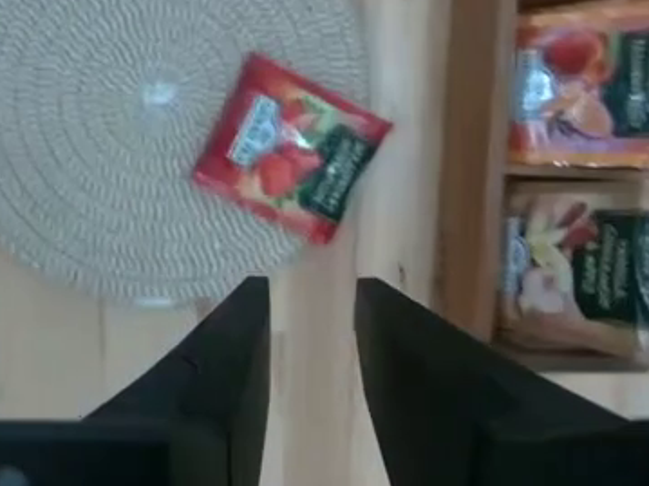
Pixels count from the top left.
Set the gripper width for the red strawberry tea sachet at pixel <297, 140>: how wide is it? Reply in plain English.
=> Width-wise, the red strawberry tea sachet at pixel <297, 140> comes in at 69 mm.
